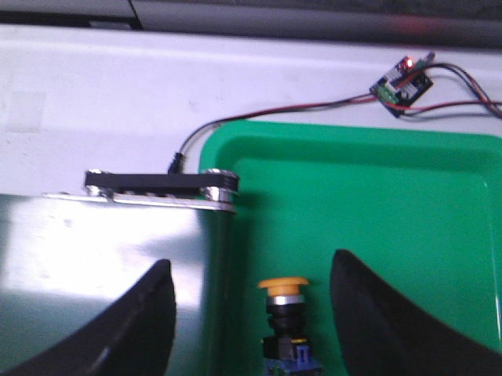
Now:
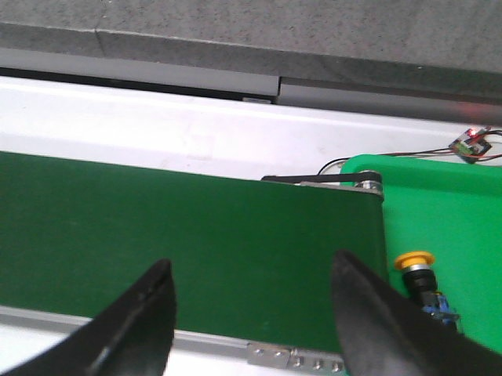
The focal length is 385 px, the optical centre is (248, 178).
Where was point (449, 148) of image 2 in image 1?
[370, 93]
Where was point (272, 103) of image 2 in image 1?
[132, 27]
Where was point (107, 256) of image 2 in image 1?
out of view
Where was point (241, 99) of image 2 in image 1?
[88, 25]
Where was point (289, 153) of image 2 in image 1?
[147, 113]
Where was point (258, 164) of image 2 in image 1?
[104, 135]
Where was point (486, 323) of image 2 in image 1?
hidden
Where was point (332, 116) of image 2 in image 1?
[215, 46]
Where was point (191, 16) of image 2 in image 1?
out of view
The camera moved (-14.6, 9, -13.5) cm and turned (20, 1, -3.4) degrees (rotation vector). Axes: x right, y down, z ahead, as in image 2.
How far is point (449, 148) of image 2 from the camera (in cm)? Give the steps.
In image 1: (370, 93)
Lens distortion: small
With the camera's turn undone = (370, 93) rotated by (-20, -1, 3.4) degrees = (362, 236)
Parallax in y = 236 - 148 = 88 px
Pixels from centre = 236 - 178 = 58 px
Depth = (focal length × move down - pixels from centre × move ahead) / parallax = (385 × 9 - 58 × (-13.5)) / 88 = (3465 - (-783)) / 88 = 4248 / 88 = 48.3 cm
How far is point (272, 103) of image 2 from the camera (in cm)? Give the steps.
In image 1: (132, 27)
Lens distortion: small
With the camera's turn undone = (132, 27) rotated by (-20, -1, 3.4) degrees = (138, 162)
Parallax in x = 138 - 272 = -134 px
Pixels from centre = 138 - 248 = -110 px
Depth = (focal length × move right - pixels from centre × move ahead) / parallax = (385 × (-14.6) - (-110) × (-13.5)) / (-134) = (-5621 - 1485) / (-134) = -7106 / (-134) = 53.0 cm
